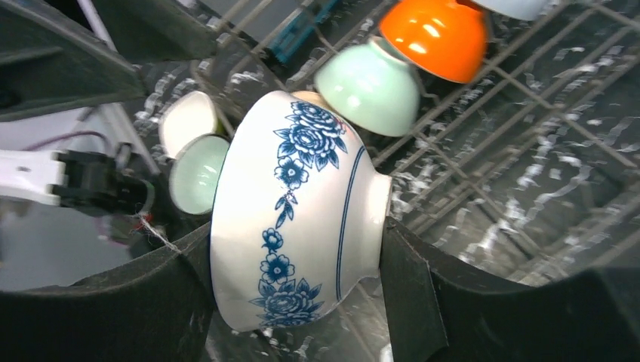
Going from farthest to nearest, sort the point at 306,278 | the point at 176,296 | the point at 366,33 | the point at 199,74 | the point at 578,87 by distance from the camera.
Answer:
the point at 199,74
the point at 366,33
the point at 578,87
the point at 306,278
the point at 176,296

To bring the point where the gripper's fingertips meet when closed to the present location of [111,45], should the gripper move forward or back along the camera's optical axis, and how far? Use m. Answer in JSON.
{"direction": "forward", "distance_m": 0.048}

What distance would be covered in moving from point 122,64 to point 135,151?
0.558m

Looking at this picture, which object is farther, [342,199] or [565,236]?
[565,236]

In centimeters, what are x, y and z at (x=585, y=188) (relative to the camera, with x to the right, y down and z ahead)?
(27.0, 0.5, 33.0)

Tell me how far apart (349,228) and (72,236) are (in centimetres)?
71.0

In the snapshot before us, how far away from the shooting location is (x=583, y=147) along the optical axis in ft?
1.114

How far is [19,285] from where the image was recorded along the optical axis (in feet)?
2.149

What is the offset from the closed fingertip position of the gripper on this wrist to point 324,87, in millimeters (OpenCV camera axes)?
(11, -116, 183)

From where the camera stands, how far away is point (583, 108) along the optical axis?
1.144ft

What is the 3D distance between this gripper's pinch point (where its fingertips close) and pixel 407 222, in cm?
26.6

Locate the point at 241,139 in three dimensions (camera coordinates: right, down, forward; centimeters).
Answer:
(-2.9, -1.7, 12.0)

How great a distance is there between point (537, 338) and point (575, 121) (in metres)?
0.398

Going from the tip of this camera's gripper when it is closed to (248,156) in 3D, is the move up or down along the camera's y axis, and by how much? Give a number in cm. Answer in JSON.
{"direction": "up", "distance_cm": 2.8}

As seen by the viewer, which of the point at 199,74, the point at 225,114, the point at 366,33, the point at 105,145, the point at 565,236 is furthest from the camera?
the point at 105,145

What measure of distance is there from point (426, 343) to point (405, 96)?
0.280 meters

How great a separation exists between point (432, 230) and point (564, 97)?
20.6 centimetres

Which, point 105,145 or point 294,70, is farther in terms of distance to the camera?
point 105,145

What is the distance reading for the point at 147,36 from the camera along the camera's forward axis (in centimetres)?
18.5

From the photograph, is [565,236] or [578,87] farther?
[578,87]

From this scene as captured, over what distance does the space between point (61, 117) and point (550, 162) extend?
87.6 cm

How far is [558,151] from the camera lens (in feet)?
1.139

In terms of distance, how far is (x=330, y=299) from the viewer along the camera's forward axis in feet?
0.431

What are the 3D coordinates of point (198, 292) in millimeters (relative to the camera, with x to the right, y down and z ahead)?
(-39, 34, 103)

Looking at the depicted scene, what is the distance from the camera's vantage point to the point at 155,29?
0.595 feet

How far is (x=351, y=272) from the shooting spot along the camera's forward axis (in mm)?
134

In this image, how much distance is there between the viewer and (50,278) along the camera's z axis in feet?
2.042
